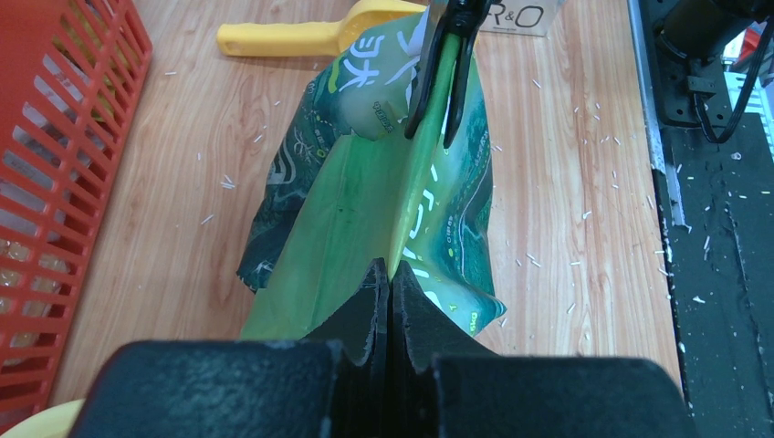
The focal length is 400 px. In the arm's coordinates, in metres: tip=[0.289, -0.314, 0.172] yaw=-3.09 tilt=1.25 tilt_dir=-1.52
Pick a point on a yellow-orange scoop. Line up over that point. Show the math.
Yellow-orange scoop: pixel (308, 38)
Going straight down, the gripper lands at: (390, 269)
Gap right in the picture: about -0.073 m
Gap up in the picture: about 0.234 m
Picture right, in the arm's axes = (cos(yaw), sin(yaw)) = (cos(-3.09), sin(-3.09)) = (-0.999, -0.052)
Picture up, in the arm's axes = (-sin(yaw), cos(yaw)) = (0.052, -0.999)
Move = gap right * picture right + gap up * picture up = -0.073 * (-0.999, -0.052) + 0.234 * (0.052, -0.999) = (0.085, -0.230) m
Target = tip + move = (0.289, -0.314) + (0.085, -0.230) = (0.374, -0.544) m
Distance to move = sqrt(0.085^2 + (-0.230)^2) = 0.245 m
Lined up before moving (within 0.02 m)? 0.245 >= 0.02, so no
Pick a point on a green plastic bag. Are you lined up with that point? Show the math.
Green plastic bag: pixel (377, 195)
Going straight down, the gripper lands at: (390, 269)
Gap right in the picture: about -0.006 m
Gap up in the picture: about 0.033 m
Picture right, in the arm's axes = (cos(yaw), sin(yaw)) = (cos(-3.09), sin(-3.09)) = (-0.999, -0.052)
Picture up, in the arm's axes = (-sin(yaw), cos(yaw)) = (0.052, -0.999)
Move = gap right * picture right + gap up * picture up = -0.006 * (-0.999, -0.052) + 0.033 * (0.052, -0.999) = (0.008, -0.033) m
Target = tip + move = (0.289, -0.314) + (0.008, -0.033) = (0.297, -0.347) m
Distance to move = sqrt(0.008^2 + (-0.033)^2) = 0.034 m
Lined up (within 0.02 m)? 0.034 >= 0.02, so no
